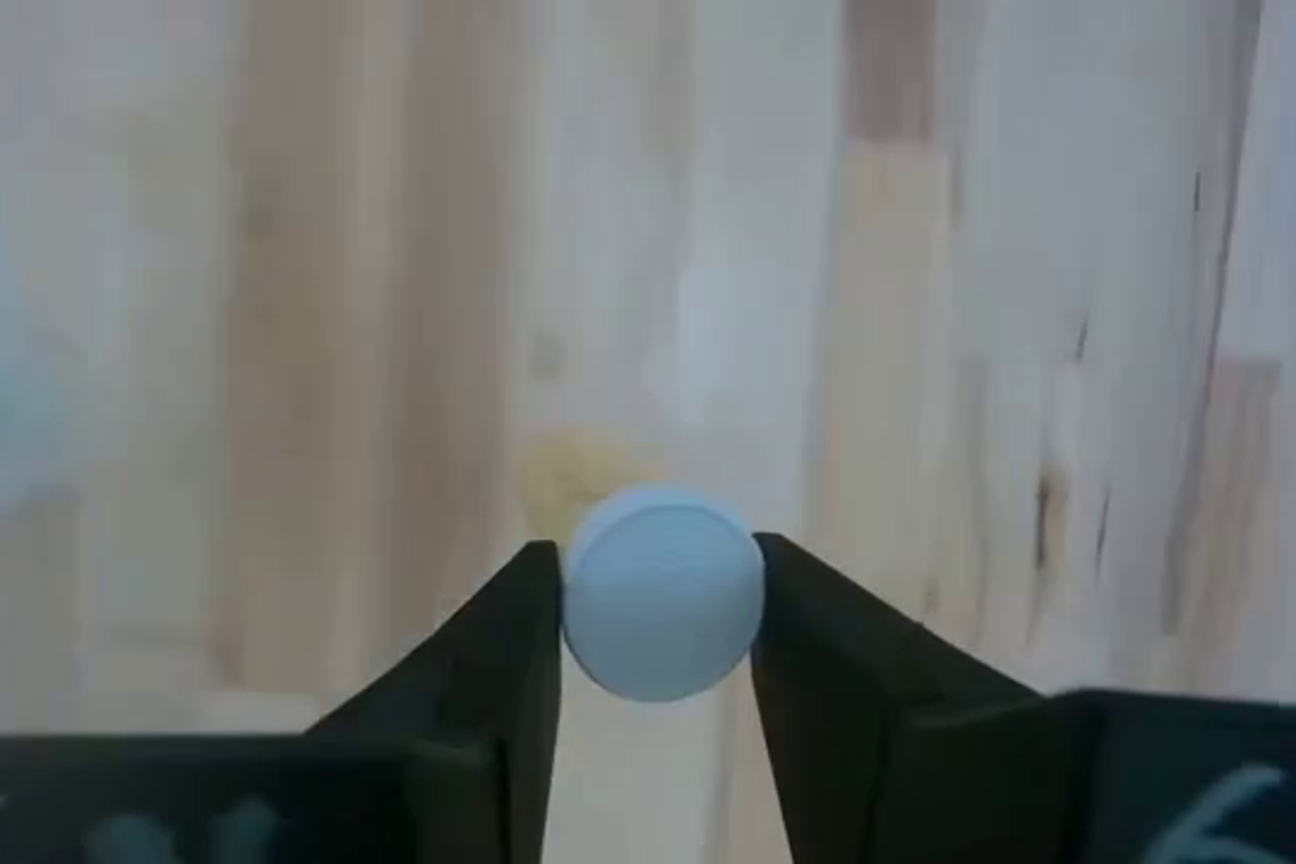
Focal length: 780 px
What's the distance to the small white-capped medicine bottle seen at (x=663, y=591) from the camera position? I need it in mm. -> The depth is 92 mm.
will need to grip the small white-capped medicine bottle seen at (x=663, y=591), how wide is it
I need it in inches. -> 0.9 in, roughly.
